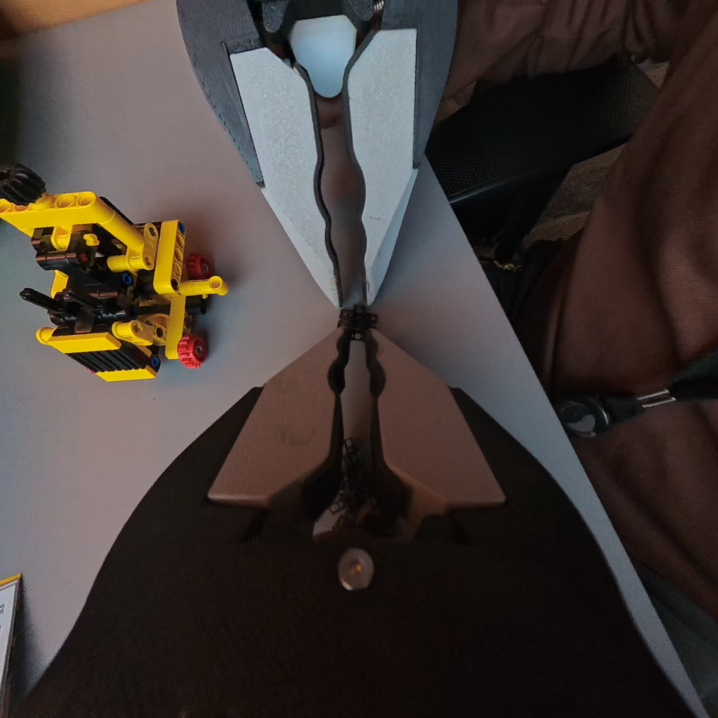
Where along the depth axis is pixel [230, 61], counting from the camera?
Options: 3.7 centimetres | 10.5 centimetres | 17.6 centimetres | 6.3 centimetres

10.5 centimetres

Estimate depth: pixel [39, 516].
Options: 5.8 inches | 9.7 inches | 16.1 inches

5.8 inches

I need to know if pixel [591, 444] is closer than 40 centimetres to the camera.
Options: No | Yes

Yes

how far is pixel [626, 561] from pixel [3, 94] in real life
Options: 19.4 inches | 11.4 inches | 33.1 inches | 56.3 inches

19.4 inches

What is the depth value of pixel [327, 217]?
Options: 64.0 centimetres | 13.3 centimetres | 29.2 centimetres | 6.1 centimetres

13.3 centimetres

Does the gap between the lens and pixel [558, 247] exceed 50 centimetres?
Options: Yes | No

No

